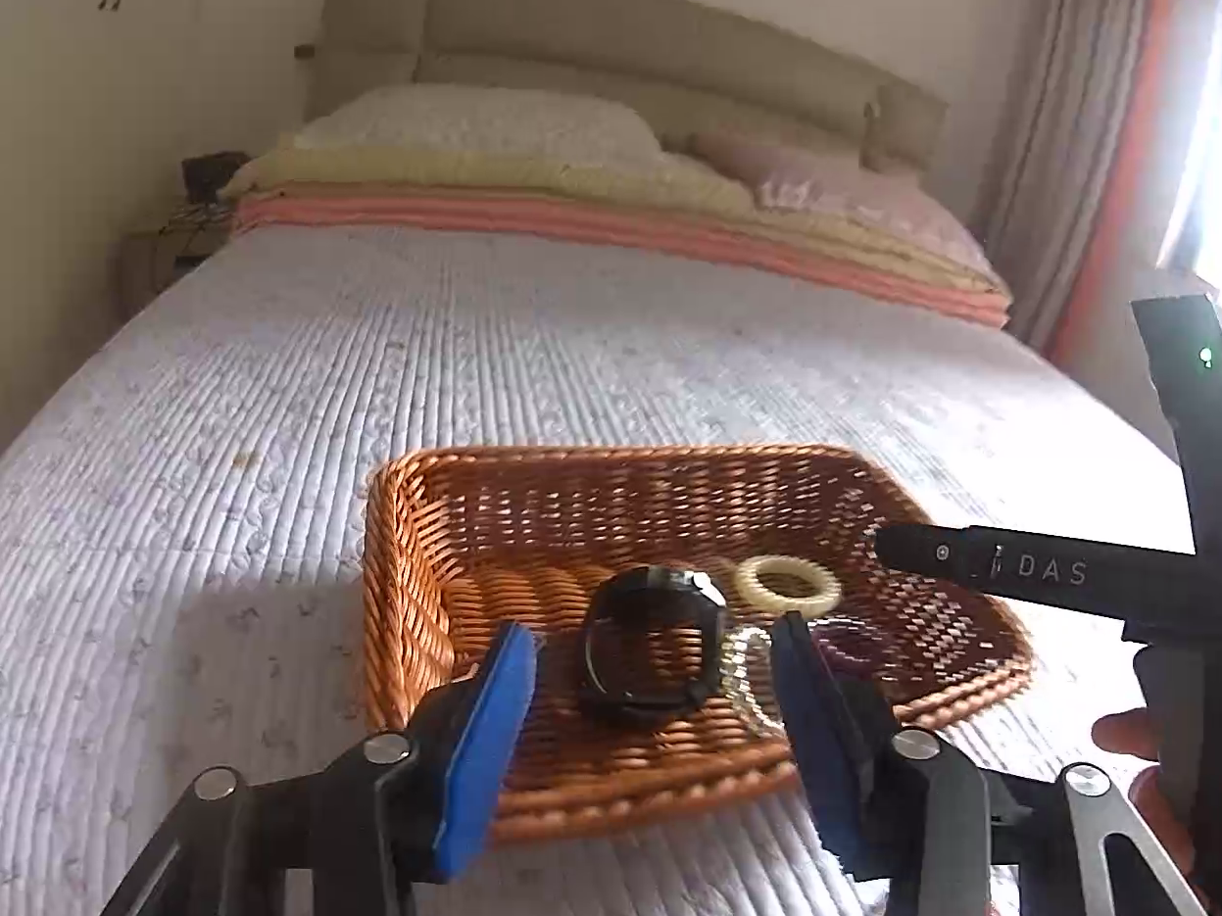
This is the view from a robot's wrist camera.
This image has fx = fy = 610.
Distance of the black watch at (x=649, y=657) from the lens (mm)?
236
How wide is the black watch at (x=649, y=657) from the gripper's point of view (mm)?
59
